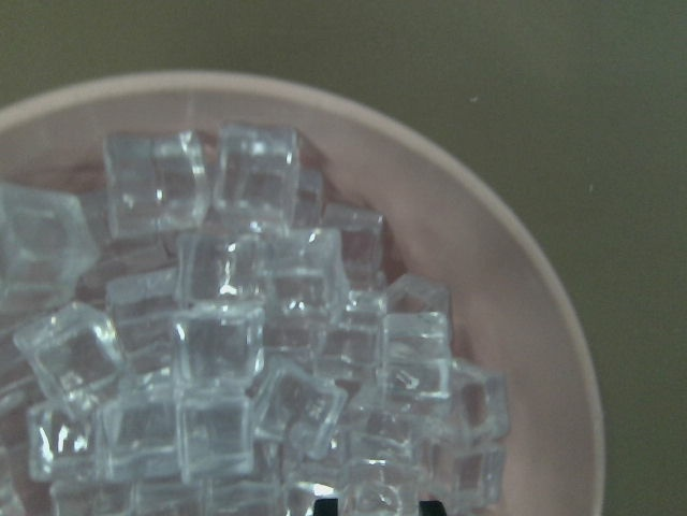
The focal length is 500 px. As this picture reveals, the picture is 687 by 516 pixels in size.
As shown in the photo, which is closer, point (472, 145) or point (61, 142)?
point (61, 142)

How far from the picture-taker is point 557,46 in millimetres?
224

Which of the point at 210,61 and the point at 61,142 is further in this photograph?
the point at 210,61

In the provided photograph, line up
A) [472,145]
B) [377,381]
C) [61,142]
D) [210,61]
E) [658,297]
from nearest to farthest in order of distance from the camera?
[61,142]
[377,381]
[210,61]
[472,145]
[658,297]

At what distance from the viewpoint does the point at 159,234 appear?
0.141 meters

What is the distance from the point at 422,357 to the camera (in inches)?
6.47

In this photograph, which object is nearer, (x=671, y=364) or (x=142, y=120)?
(x=142, y=120)

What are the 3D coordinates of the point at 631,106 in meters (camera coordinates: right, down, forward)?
(0.134, -0.072, 0.232)

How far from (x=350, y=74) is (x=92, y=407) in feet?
0.512

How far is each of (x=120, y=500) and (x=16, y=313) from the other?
0.207 feet

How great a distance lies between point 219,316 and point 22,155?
0.066 metres

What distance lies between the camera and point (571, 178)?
230 millimetres

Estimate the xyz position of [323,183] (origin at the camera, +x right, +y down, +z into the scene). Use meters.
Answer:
(-0.006, -0.024, 0.152)

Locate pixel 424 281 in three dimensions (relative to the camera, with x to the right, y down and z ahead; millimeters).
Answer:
(28, 7, 171)

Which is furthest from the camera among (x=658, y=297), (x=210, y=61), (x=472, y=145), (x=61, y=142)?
(x=658, y=297)

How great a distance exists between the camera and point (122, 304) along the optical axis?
0.144 meters

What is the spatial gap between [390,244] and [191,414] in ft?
0.269

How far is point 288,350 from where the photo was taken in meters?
0.154

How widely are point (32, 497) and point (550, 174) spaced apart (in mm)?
232

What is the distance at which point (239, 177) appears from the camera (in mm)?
139

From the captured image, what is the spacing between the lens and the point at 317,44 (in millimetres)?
206

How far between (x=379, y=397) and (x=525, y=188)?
0.406 feet

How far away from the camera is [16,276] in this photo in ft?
0.438
